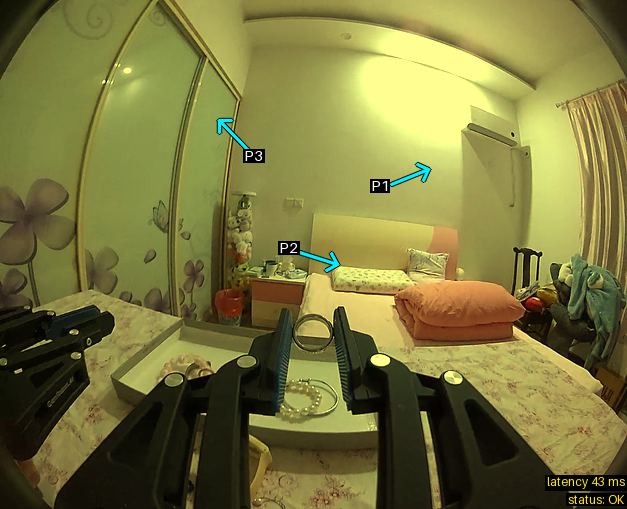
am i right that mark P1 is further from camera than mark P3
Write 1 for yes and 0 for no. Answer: 1
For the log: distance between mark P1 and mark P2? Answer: About 1.35 metres
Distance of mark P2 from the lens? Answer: About 2.21 metres
